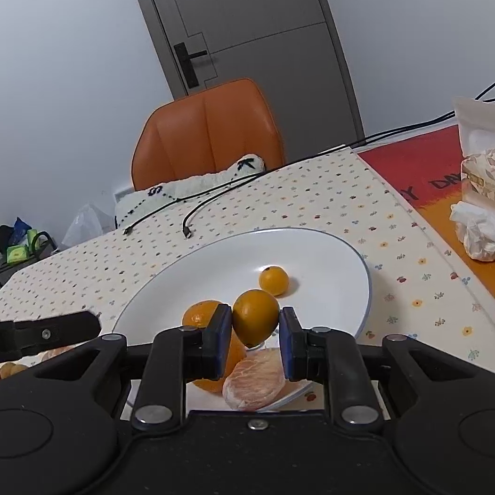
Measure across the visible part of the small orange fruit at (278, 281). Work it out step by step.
Physical span ≈ 2.5 cm
Edge pixels: (261, 272), (288, 287)
Span in the image = √((288 - 261)² + (287 - 272)²) = 31 px
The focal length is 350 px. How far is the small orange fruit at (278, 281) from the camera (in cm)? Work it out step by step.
Distance = focal length × physical span / span in the image = 350 × 2.5 / 31 = 28.2 cm
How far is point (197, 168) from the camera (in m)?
0.987
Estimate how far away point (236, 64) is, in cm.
155.7
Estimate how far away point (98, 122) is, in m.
1.598
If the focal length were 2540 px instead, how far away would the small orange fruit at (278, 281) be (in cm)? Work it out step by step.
Distance = focal length × physical span / span in the image = 2540 × 2.5 / 31 = 204.8 cm
